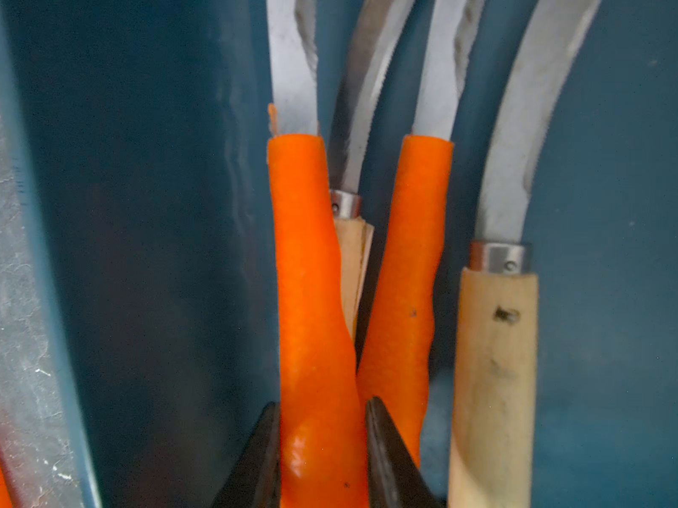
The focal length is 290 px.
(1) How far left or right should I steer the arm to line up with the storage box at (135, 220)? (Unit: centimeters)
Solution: left: 5.5
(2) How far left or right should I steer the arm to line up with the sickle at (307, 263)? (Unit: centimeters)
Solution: left: 0.5
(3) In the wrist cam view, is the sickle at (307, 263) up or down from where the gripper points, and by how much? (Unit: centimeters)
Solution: up: 5.1
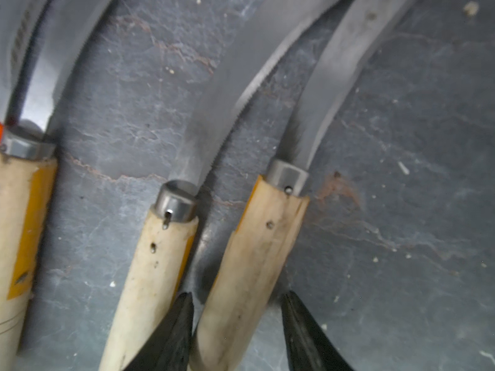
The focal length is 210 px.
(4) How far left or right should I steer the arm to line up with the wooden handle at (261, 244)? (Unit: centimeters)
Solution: right: 0.8
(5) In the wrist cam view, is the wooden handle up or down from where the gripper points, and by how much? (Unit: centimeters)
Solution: up: 3.7
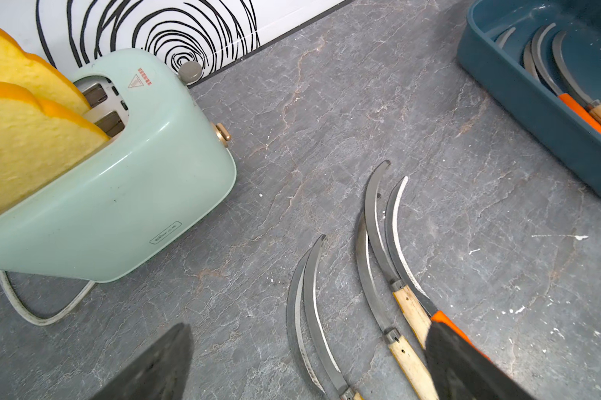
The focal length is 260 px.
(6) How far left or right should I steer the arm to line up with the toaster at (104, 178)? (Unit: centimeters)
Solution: left: 17.1
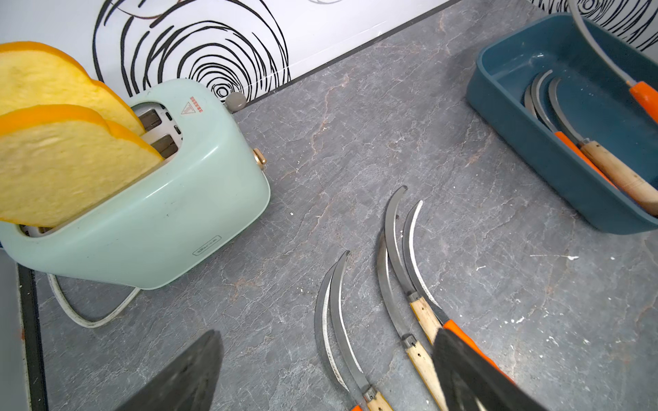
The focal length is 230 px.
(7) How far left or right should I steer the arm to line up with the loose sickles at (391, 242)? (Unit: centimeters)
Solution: right: 9.6
